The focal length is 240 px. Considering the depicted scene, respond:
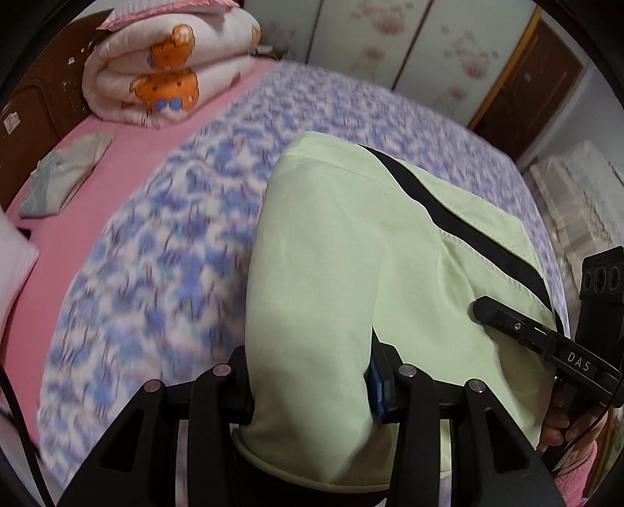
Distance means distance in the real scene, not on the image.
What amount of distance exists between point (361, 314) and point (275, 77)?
114.0 cm

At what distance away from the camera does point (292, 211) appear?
0.136 meters

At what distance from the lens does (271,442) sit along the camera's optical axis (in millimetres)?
68

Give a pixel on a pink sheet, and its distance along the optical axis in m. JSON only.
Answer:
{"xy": [129, 152], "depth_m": 0.496}

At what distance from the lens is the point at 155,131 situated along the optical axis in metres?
0.553

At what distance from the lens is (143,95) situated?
19.23 inches

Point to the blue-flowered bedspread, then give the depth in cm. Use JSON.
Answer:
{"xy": [164, 242], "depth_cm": 38.0}

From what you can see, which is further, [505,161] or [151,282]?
[505,161]

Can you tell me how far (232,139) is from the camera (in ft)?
1.771

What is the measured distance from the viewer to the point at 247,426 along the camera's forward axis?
71 millimetres

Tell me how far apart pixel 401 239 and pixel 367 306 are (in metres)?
0.086

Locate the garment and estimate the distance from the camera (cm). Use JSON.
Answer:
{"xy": [351, 273], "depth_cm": 11.8}

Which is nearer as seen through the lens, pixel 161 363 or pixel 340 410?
pixel 340 410

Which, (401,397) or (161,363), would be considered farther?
(161,363)

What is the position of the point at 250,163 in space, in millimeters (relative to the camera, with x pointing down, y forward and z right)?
(-236, 516, -141)

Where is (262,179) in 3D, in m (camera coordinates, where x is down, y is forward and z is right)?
(-0.189, 0.504, -0.108)

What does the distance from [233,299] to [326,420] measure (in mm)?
328

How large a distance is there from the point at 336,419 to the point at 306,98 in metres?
0.976

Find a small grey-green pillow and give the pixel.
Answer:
(66, 176)

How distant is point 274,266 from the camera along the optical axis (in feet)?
0.357

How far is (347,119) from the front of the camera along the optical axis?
28.83 inches
